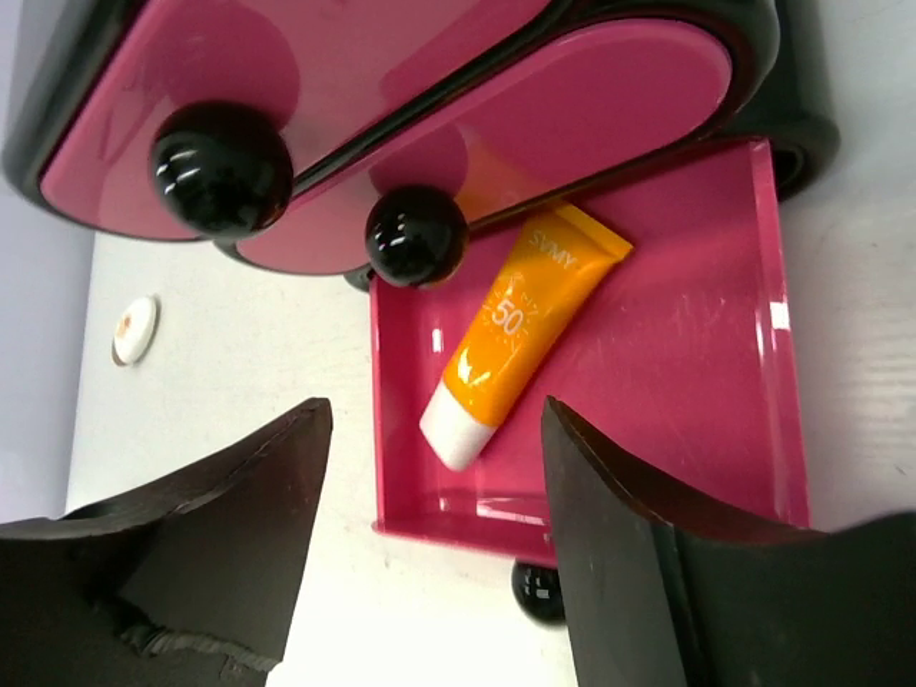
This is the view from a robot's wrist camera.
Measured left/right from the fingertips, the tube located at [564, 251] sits 5 cm to the right.
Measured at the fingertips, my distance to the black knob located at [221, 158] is 8 cm.
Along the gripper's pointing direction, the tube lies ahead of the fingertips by 8 cm.
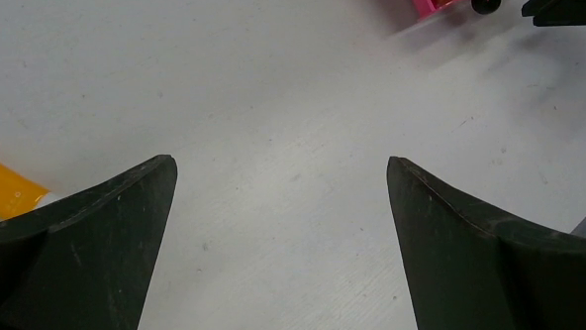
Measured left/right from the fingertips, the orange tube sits 22 cm to the left.
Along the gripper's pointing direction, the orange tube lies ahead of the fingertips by 7 cm.
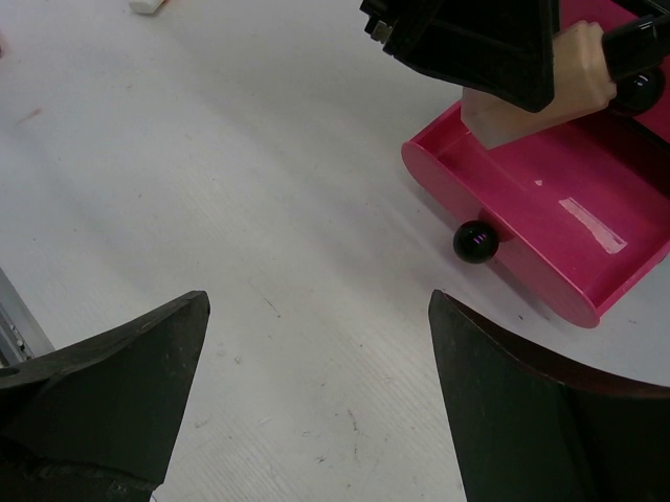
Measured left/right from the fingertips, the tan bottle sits 12 cm to the right.
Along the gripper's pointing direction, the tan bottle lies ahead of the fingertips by 10 cm.
